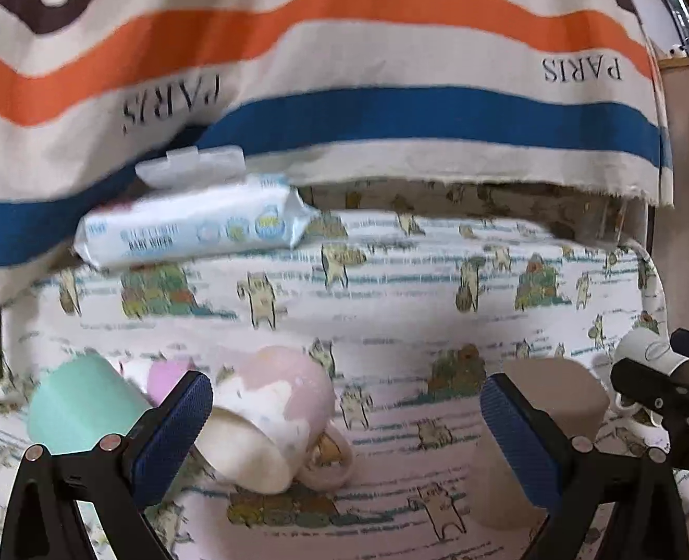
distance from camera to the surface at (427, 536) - 15.0 centimetres
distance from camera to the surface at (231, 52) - 25.7 centimetres
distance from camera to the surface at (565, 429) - 11.9 centimetres
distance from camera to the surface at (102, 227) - 20.7 centimetres
